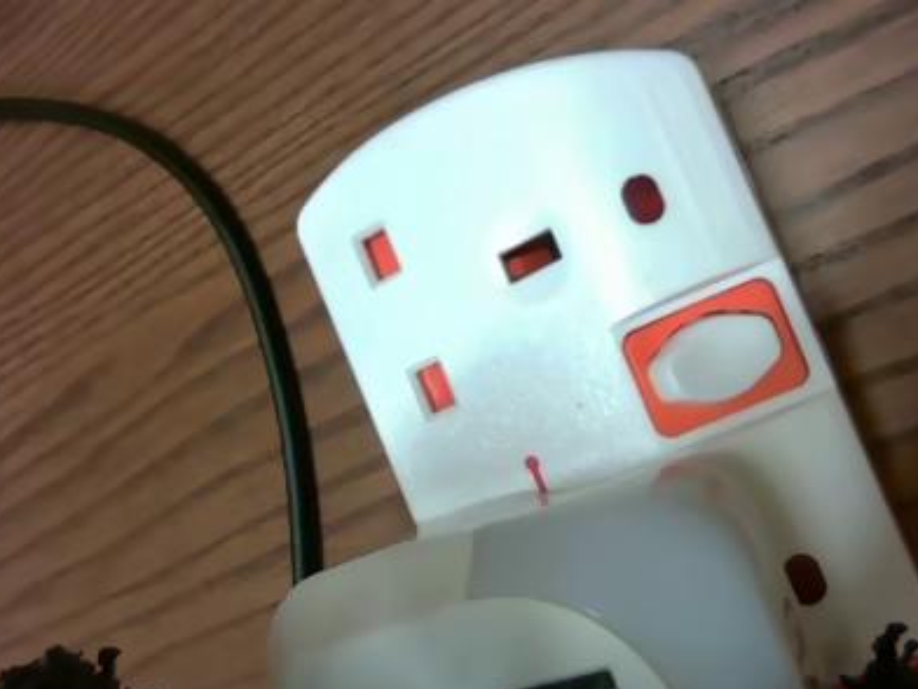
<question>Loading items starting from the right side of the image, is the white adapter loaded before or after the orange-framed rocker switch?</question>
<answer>After.</answer>
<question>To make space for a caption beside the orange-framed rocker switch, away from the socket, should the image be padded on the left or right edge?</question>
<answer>Right.</answer>
